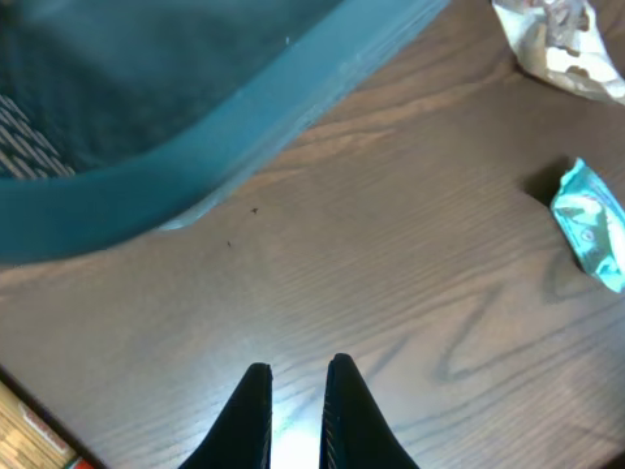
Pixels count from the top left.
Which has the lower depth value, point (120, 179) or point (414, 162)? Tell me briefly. Point (120, 179), it seems.
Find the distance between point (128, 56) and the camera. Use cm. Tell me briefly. Close to 35.1 centimeters.
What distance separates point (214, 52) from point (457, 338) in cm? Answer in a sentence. I'd say 34.4 centimeters.
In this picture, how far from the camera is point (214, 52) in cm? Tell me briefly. Around 37.0 centimeters.
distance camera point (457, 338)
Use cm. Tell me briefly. Roughly 40.8 centimeters from the viewpoint.
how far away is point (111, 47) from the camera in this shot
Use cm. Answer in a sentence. The camera is 34.9 centimeters from point (111, 47).
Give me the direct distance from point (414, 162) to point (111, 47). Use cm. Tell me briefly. Around 29.8 centimeters.
